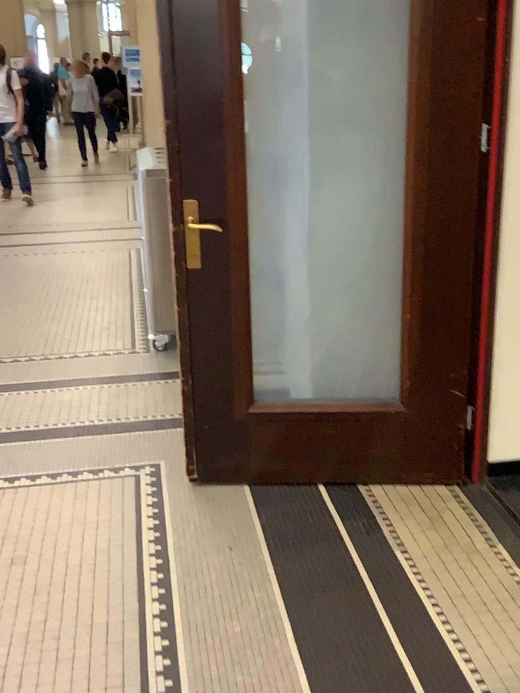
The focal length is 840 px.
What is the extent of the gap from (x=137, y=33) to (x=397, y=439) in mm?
1682

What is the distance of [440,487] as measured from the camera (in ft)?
10.2

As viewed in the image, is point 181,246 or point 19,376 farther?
point 19,376

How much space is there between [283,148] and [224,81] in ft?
2.63

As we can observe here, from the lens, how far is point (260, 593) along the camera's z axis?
2529 millimetres

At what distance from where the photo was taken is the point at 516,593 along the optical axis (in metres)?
2.49

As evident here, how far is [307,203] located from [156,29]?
31.8 inches

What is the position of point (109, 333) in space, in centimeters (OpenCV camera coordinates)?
(-88, -8, 490)

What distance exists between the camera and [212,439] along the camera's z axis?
3.10 m

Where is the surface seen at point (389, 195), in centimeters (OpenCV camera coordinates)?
(47, -55, 301)

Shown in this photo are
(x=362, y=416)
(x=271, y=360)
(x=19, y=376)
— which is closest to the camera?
(x=362, y=416)

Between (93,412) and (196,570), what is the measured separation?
4.62 feet

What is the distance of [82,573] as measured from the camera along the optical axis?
264cm

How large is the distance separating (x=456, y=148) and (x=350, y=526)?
1.32 meters

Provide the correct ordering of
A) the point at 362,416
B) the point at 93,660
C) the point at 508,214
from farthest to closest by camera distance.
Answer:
the point at 362,416
the point at 508,214
the point at 93,660

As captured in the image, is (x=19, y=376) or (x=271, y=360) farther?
(x=19, y=376)

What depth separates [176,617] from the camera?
2421 millimetres

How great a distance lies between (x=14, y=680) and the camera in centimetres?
220

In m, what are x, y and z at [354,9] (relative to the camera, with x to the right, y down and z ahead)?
(0.32, -1.13, 2.79)

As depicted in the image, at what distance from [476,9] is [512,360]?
119 centimetres

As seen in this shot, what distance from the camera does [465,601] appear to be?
2.46m

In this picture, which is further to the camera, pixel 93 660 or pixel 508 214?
pixel 508 214

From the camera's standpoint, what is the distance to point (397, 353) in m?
3.13
